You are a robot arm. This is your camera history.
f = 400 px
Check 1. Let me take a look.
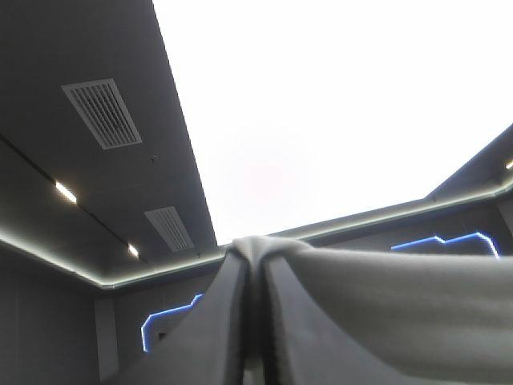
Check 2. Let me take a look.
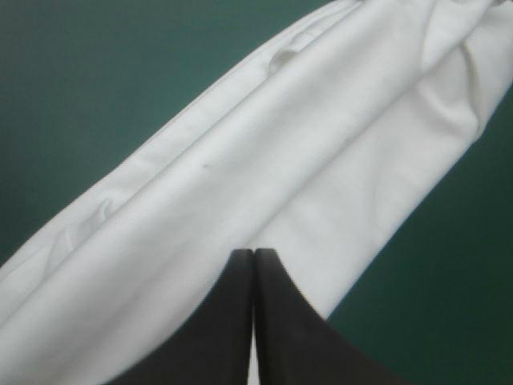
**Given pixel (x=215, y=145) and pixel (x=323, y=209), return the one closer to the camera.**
pixel (x=215, y=145)

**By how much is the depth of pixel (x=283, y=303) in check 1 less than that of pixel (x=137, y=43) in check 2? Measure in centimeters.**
14.0 cm

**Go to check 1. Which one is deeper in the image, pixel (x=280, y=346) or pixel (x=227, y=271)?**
pixel (x=227, y=271)

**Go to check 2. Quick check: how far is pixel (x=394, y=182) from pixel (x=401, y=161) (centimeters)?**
1.4 cm

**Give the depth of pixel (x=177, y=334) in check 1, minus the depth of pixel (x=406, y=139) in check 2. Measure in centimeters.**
-17.9 cm

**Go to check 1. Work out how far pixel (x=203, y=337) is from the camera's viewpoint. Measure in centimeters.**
7.2 cm

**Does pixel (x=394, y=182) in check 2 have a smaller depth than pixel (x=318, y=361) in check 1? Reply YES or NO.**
NO

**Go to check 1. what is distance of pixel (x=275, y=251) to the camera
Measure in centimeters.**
11.3 cm

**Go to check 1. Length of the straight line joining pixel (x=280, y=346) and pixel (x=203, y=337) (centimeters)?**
1.4 cm

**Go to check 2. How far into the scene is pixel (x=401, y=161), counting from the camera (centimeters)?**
25.0 cm

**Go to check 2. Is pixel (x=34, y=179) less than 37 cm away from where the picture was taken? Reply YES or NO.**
YES

